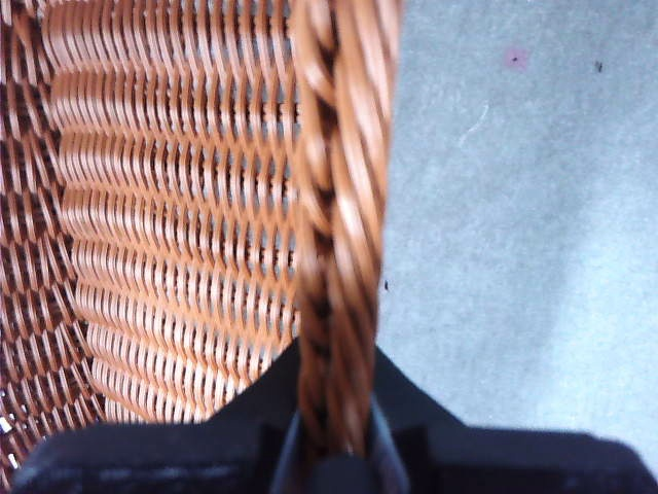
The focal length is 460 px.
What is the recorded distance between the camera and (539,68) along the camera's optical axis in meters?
0.23

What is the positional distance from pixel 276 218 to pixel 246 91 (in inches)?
1.69

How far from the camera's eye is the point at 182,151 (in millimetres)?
170

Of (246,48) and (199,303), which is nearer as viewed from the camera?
(246,48)

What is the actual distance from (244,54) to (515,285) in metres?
0.17

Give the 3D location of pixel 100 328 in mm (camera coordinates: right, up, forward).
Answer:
(-108, -38, 212)

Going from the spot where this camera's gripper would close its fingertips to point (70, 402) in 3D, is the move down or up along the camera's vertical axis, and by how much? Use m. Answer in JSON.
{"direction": "down", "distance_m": 0.050}

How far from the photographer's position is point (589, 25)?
21.6 cm

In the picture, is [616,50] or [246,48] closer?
[246,48]

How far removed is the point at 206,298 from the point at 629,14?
0.738 ft

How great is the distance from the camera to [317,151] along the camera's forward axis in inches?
3.00

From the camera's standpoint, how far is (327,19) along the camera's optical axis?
0.233ft

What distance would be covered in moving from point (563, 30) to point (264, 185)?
16.8cm

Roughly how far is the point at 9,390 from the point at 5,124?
11.8cm

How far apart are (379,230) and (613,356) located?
21.2 cm

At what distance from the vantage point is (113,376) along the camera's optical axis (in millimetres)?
212

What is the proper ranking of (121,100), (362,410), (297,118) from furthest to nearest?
(121,100) > (297,118) > (362,410)

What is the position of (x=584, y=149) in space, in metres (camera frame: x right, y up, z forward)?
(0.118, 0.046, 0.223)

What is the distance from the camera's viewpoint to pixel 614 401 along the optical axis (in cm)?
23.6

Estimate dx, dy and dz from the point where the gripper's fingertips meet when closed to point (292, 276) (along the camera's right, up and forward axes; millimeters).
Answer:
(-15, 16, 21)

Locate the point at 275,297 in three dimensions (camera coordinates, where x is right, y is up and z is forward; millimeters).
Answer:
(-22, -18, 161)

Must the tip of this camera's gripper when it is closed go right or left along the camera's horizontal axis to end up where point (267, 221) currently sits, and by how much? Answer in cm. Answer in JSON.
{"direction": "left", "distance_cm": 2.3}

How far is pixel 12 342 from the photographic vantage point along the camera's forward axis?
20.9cm

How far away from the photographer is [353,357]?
0.08m

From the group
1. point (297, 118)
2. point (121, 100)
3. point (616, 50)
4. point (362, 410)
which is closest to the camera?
point (362, 410)

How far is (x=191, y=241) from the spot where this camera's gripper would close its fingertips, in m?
0.07
